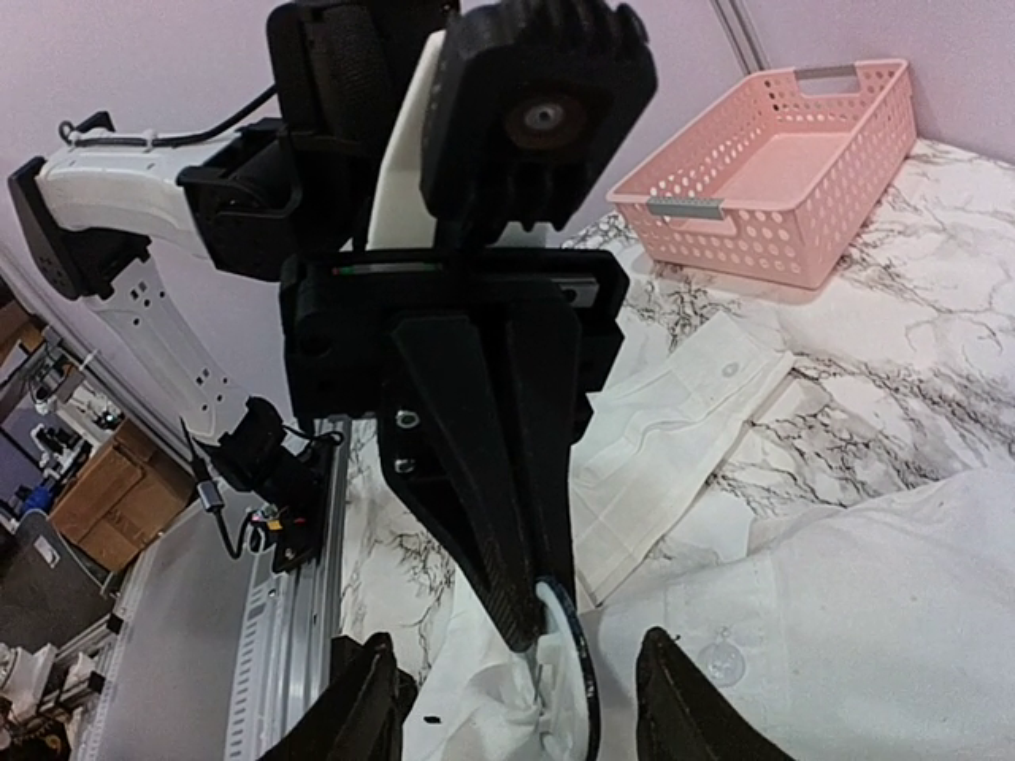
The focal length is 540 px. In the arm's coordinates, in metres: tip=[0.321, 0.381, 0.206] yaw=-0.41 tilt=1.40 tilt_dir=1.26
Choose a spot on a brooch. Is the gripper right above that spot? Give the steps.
Brooch: pixel (578, 674)
Going straight down, the gripper lands at: (544, 674)
Gap right in the image ≈ 0.008 m
Gap up in the image ≈ -0.003 m
Image right, in the arm's axes = (cos(yaw), sin(yaw)) = (cos(-0.41), sin(-0.41)) = (0.917, -0.399)
Image up, in the arm's axes = (-sin(yaw), cos(yaw)) = (0.399, 0.917)
Move = gap right × image right + gap up × image up = 0.008 × (0.917, -0.399) + (-0.003) × (0.399, 0.917) = (0.006, -0.006) m
Target = tip + move = (0.321, 0.381) + (0.006, -0.006) = (0.327, 0.375) m
Length of the move = √(0.006² + (-0.006)²) = 0.008 m
Lined up (within 0.02 m)? 0.008 < 0.02, so yes
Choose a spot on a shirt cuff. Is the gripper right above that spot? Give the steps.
Shirt cuff: pixel (698, 405)
Going straight down, the gripper lands at: (544, 674)
Gap right in the image ≈ 0.044 m
Gap up in the image ≈ 0.224 m
Image right, in the arm's axes = (cos(yaw), sin(yaw)) = (cos(-0.41), sin(-0.41)) = (0.917, -0.399)
Image up, in the arm's axes = (-sin(yaw), cos(yaw)) = (0.399, 0.917)
Move = gap right × image right + gap up × image up = 0.044 × (0.917, -0.399) + 0.224 × (0.399, 0.917) = (0.130, 0.188) m
Target = tip + move = (0.321, 0.381) + (0.130, 0.188) = (0.451, 0.569) m
Length of the move = √(0.130² + 0.188²) = 0.229 m
Lined up (within 0.02 m)? 0.229 ≥ 0.02, so no
